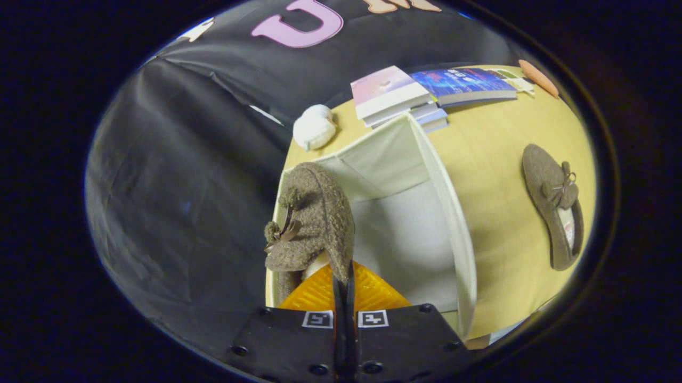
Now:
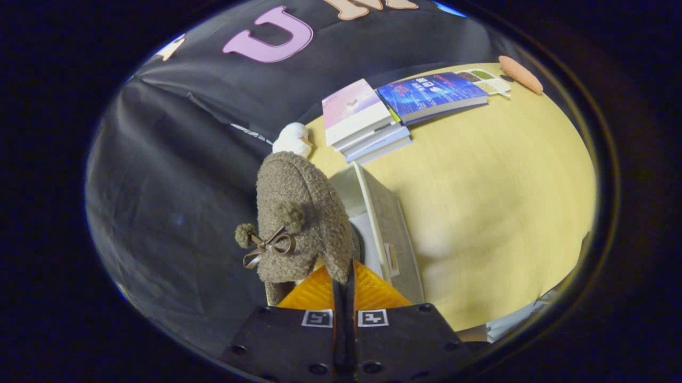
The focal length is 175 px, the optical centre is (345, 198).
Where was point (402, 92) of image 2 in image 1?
[436, 78]
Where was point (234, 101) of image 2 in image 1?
[256, 82]
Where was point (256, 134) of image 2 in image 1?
[274, 118]
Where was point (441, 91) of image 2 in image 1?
[474, 81]
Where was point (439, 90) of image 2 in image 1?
[472, 80]
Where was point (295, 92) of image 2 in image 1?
[321, 77]
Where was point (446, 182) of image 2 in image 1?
[486, 167]
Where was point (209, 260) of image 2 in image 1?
[206, 243]
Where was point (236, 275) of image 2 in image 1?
[234, 263]
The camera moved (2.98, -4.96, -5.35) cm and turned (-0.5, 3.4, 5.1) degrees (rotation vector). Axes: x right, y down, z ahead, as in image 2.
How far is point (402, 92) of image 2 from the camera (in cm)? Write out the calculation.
In image 1: (436, 78)
Lens distortion: too large to triangulate
Estimated depth ≈ 34.1 cm
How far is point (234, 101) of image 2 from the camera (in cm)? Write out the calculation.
In image 1: (256, 82)
Lens distortion: too large to triangulate
Estimated depth ≈ 54.8 cm
